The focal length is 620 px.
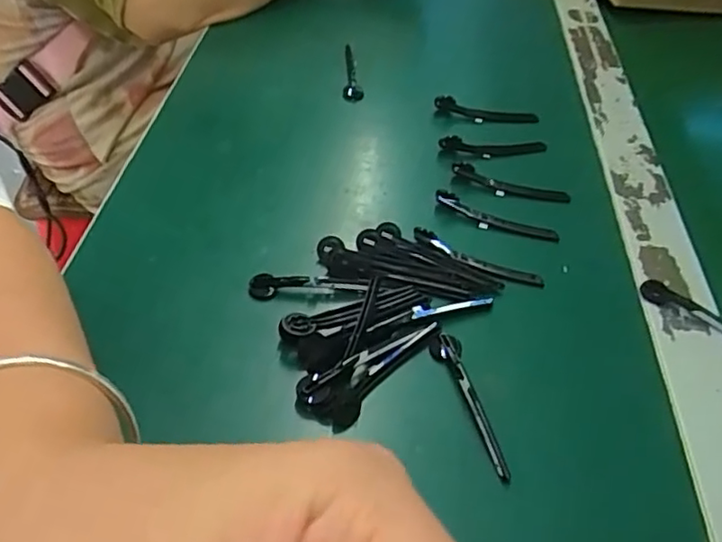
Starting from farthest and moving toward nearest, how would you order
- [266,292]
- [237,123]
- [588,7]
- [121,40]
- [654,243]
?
[121,40]
[588,7]
[237,123]
[654,243]
[266,292]

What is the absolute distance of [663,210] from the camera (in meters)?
0.39

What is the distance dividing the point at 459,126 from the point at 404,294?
0.570 ft

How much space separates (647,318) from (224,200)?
0.24 meters

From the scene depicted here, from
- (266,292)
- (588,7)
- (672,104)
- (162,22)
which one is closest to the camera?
(266,292)

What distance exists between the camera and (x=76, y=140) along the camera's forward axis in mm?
684

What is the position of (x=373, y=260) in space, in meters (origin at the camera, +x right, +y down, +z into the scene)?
(0.006, -0.005, 0.329)

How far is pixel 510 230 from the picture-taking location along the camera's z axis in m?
0.36

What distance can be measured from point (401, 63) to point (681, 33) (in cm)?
28.0

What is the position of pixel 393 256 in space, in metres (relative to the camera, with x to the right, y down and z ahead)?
(0.018, -0.008, 0.334)

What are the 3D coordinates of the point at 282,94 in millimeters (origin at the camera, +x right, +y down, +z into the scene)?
(-60, -134, 474)

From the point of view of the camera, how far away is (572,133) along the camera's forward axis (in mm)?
435

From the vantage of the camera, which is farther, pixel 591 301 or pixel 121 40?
pixel 121 40

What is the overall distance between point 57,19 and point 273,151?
1.170ft

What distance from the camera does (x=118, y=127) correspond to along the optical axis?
2.249 feet

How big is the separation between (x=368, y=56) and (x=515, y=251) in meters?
0.36

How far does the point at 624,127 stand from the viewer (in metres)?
0.44

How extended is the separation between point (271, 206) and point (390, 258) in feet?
0.27

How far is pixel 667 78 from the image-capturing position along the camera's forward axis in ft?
2.24

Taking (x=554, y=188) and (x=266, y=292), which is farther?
(x=554, y=188)

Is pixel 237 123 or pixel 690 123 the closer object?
pixel 237 123

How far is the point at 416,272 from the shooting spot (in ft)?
1.06

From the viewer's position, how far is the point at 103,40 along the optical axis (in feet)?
2.08
